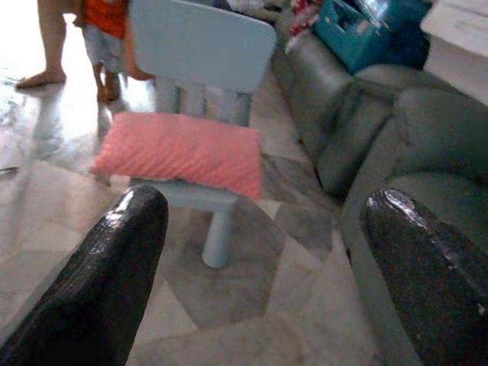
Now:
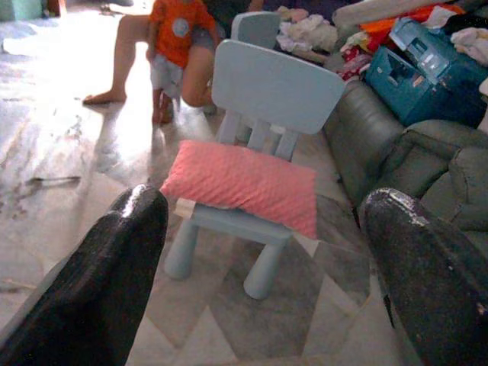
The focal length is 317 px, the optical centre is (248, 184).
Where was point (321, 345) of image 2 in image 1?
[283, 303]
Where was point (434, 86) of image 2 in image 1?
[377, 30]
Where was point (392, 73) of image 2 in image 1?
[338, 21]
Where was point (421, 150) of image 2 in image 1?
[367, 98]
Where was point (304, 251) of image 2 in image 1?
[264, 215]
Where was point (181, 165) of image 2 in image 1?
[111, 140]
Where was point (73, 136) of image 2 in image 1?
[7, 125]
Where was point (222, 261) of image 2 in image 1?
[178, 234]
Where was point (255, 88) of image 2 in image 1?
[181, 48]
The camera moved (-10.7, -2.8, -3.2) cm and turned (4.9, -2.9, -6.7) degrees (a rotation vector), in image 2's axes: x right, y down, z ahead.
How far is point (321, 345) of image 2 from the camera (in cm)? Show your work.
Match in image 1: (283, 303)
Lens distortion: small
Corrected for the turn = (283, 303) rotated by (-4.9, 2.9, 6.7) degrees = (285, 340)
Disparity in x = 285 - 321 = -36 px
Pixels from centre = 285 - 248 = 37 px
Depth = (focal length × move right - pixels from centre × move ahead) / disparity = (317 × (-10.7) - 37 × (-3.2)) / (-36) = (-3391.9 - (-118.4)) / (-36) = -3273.5 / (-36) = 90.9 cm
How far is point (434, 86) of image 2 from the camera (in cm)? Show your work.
Match in image 1: (377, 30)
Lens distortion: small
Corrected for the turn = (377, 30) rotated by (-4.9, 2.9, 6.7) degrees = (407, 76)
Disparity in x = 407 - 434 = -27 px
Pixels from centre = 407 - 248 = 159 px
Depth = (focal length × move right - pixels from centre × move ahead) / disparity = (317 × (-10.7) - 159 × (-3.2)) / (-27) = (-3391.9 - (-508.8)) / (-27) = -2883.1 / (-27) = 106.8 cm
